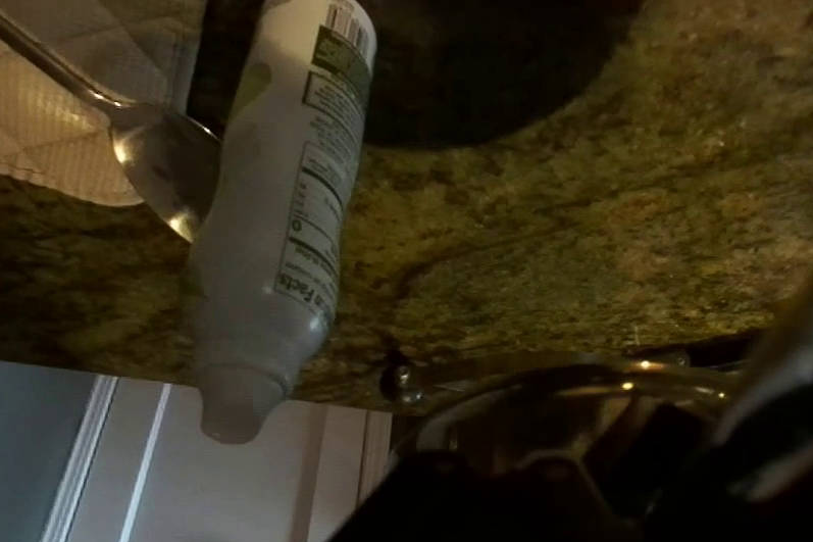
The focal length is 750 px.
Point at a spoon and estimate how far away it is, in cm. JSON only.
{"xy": [167, 148], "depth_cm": 38.0}
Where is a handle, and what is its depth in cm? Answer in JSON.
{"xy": [71, 85], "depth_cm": 35.2}
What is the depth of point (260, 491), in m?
1.839
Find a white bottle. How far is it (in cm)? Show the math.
Position in the image: (262, 263)
Opposite edges: (212, 206), (340, 226)
Size in pixels = √((340 - 212)² + (226 - 206)²) = 130 px
Physical size ≈ 4.4 cm
Distance = focal length · physical size / size in pixels = 750 · 4.4 / 130 = 25.4 cm
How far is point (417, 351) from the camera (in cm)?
57.5
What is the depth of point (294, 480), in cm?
188.8
